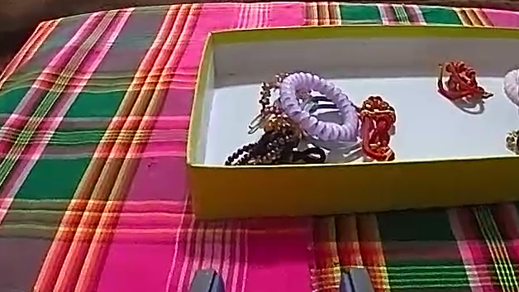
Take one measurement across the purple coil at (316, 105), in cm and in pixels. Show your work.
Actual size ≈ 5.3 cm
Endpoints: (287, 76), (353, 141)
Size in the image = sqrt((353 - 287)^2 + (141 - 76)^2) = 93 px
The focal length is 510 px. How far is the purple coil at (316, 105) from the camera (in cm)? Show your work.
Depth = focal length * actual size / size in the image = 510 * 5.3 / 93 = 29.1 cm
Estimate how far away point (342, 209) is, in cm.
24.6
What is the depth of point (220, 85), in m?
0.346
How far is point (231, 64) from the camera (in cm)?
35.3
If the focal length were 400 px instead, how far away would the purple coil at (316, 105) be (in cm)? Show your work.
Depth = focal length * actual size / size in the image = 400 * 5.3 / 93 = 22.8 cm
